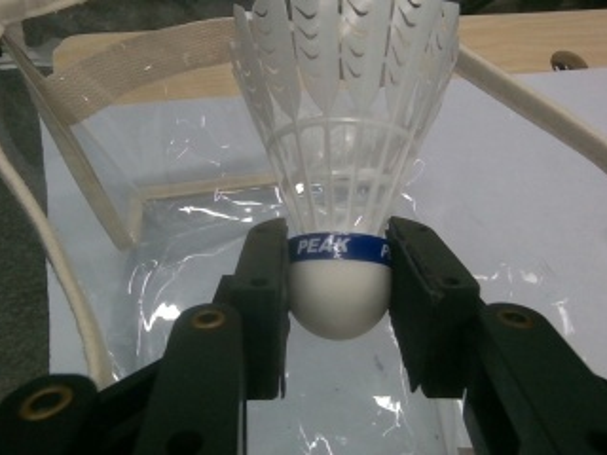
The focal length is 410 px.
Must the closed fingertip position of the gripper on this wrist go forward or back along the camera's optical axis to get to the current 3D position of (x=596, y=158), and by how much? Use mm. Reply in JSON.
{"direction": "forward", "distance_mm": 27}

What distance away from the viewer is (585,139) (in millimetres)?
139

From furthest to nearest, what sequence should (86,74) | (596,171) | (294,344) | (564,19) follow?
(564,19) > (596,171) > (294,344) > (86,74)

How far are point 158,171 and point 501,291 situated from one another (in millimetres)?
295

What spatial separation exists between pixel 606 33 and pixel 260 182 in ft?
1.606

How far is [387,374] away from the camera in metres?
0.302

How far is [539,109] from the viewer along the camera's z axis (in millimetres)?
144

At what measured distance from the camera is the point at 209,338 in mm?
64

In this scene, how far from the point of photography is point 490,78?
5.87 inches

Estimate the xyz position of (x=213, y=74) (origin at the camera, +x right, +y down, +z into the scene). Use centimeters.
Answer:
(-8.1, -13.6, 36.6)

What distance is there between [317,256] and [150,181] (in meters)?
0.265

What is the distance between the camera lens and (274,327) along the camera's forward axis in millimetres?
75

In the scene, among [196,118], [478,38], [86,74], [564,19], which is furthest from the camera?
[564,19]

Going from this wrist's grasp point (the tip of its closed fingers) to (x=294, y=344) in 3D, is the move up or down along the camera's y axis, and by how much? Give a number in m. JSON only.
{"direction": "down", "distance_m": 0.077}

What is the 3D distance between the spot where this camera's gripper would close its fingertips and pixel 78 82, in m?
0.164

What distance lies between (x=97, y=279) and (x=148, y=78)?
151mm

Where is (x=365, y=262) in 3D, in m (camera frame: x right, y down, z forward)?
(0.013, 0.008, 0.089)

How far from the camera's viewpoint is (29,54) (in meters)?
0.177

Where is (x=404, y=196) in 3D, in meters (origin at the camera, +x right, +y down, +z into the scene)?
(0.088, -0.027, 0.357)

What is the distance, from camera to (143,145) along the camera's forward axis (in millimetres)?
331

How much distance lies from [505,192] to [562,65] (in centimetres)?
22.3

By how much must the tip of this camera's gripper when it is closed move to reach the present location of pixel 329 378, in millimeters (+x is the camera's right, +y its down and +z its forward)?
(10, 101, 182)

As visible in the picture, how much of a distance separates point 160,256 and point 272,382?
0.804 feet

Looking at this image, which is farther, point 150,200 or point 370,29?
point 150,200

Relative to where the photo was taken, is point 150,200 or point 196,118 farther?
point 196,118

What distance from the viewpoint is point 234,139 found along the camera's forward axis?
13.60 inches

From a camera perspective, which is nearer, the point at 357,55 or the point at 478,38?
the point at 357,55
